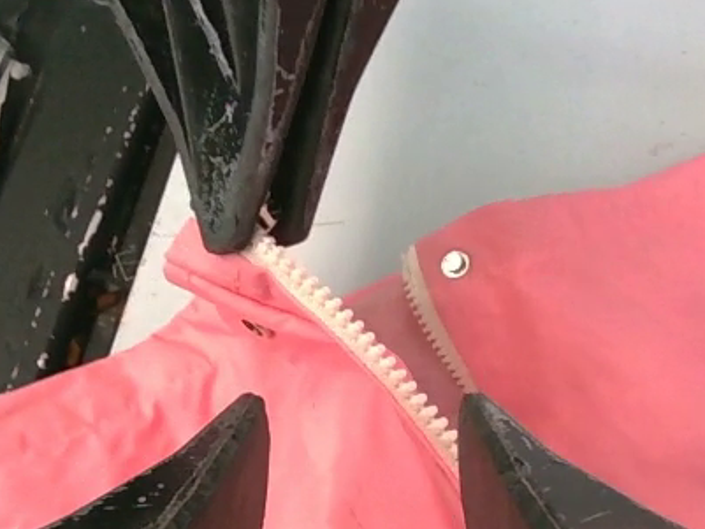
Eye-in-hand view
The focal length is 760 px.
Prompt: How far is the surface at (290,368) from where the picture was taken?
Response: 0.240 m

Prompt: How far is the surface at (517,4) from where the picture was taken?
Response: 0.375 m

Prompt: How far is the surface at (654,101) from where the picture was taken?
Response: 0.357 m

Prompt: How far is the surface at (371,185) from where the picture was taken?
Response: 0.323 m

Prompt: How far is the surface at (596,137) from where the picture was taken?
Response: 0.345 m

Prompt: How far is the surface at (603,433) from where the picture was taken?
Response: 0.260 m

